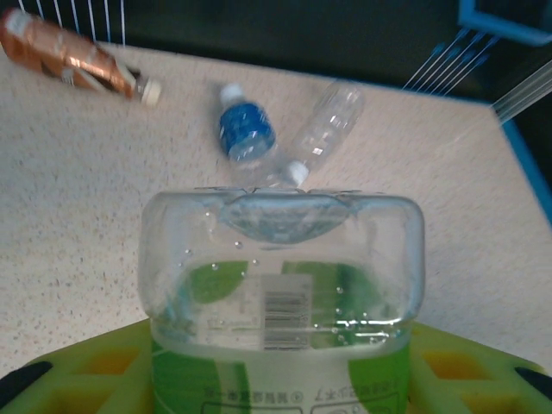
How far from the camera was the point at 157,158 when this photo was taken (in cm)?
40.3

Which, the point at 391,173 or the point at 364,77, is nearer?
the point at 391,173

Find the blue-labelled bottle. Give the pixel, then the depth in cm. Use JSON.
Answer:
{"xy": [246, 134], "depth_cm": 39.2}

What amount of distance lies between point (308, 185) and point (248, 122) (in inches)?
4.91

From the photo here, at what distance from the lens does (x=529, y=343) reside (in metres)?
0.485

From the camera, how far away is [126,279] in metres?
0.337

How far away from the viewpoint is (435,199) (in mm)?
542

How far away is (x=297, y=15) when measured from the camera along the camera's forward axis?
0.476 metres

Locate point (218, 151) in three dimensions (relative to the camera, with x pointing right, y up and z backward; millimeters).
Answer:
(-75, 72, -438)

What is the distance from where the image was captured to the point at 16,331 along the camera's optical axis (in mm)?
289

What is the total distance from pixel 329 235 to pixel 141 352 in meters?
0.045

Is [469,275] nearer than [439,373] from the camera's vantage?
No

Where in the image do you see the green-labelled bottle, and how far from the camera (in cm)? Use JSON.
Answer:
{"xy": [280, 285], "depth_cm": 5.4}

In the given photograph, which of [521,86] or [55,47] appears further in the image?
[521,86]

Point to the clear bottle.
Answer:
(332, 121)

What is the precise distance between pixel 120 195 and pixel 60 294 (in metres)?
0.115

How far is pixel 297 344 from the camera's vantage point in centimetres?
5.1

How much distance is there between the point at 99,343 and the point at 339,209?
2.27 inches

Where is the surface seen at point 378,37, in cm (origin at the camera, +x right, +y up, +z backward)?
(16.4, 27.1, -53.4)

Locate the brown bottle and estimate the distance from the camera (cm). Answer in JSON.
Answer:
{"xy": [69, 56], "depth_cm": 36.1}

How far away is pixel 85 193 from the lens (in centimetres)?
35.7
